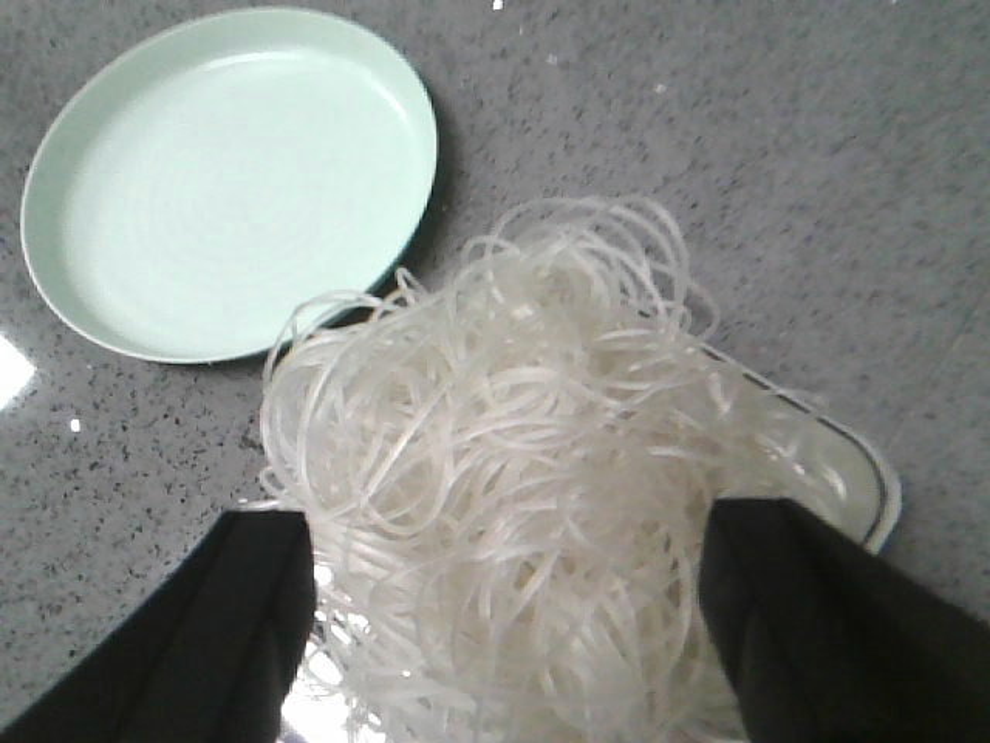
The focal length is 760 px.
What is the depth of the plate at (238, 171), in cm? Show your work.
Physical size ≈ 18.3 cm
Edges: (39, 290), (415, 75)
Size in the image = √((415 - 39)² + (290 - 75)²) = 433 px
Depth = focal length · physical size / size in the image = 760 · 18.3 / 433 = 32.1 cm
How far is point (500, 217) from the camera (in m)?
0.328
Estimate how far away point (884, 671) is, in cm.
7.2
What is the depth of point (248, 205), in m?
0.343
